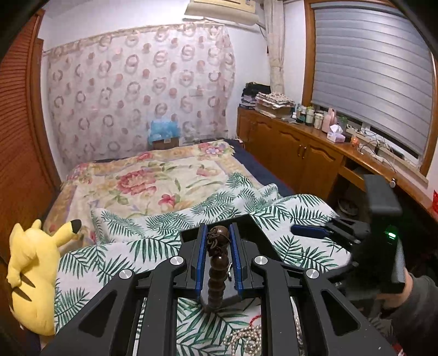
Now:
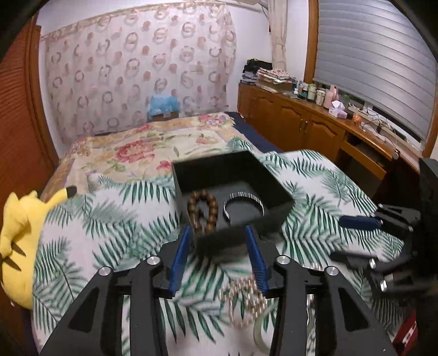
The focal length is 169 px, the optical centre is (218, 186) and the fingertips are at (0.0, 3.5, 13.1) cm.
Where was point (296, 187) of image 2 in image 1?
[292, 241]
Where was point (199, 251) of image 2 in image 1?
[206, 308]
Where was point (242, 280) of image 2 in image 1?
[242, 330]
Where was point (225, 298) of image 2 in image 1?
[228, 343]
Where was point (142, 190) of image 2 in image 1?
[152, 248]
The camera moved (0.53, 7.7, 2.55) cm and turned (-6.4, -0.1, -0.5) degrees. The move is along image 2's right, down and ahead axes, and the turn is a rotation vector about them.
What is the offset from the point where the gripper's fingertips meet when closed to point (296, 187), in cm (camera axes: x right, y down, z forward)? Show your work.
Same point in image 1: (292, 241)
Lens distortion: too large to triangulate
Estimated depth ~ 29.7 cm
Right of the camera ~ 14.8 cm
Down from the camera ~ 0.2 cm
From the fingertips = (right, down, depth) - fingertips = (14.8, 0.2, 29.7) - (0.0, 3.5, 13.1) = (14.8, -3.3, 16.6) cm
Between the fingers? no
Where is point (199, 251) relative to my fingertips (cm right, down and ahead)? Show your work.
Same point in image 1: (206, 308)
Lens distortion: too large to triangulate
Estimated depth ~ 18.0 cm
Right of the camera ~ -2.2 cm
Down from the camera ~ 7.4 cm
From the fingertips = (right, down, depth) - fingertips = (-2.2, 7.4, 18.0) - (0.0, 3.5, 13.1) = (-2.2, 3.9, 4.9) cm
Between the fingers? no
